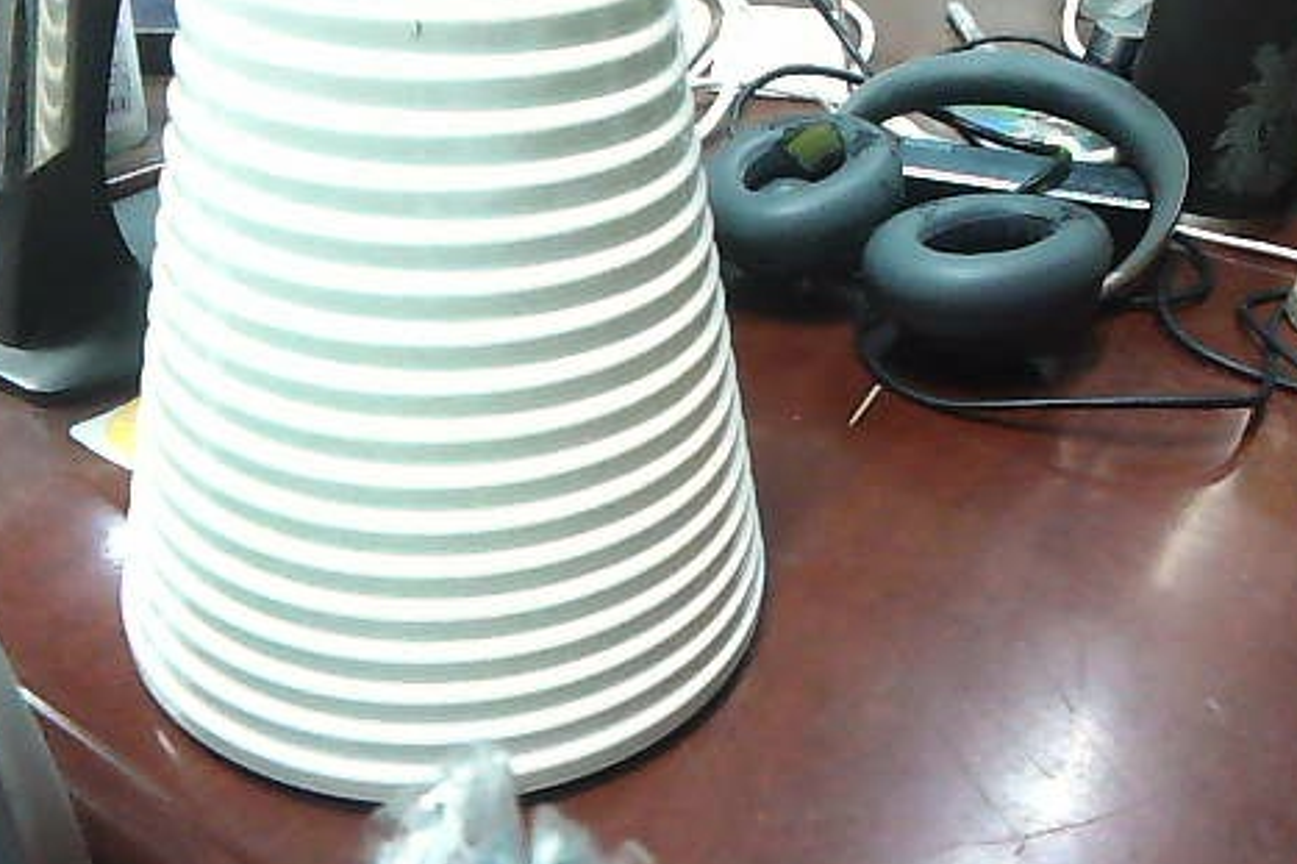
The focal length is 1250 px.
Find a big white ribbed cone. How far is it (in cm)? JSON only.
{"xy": [445, 234], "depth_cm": 23.3}
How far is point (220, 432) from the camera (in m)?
0.257
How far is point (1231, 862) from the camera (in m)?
0.281
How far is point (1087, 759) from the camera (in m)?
0.305
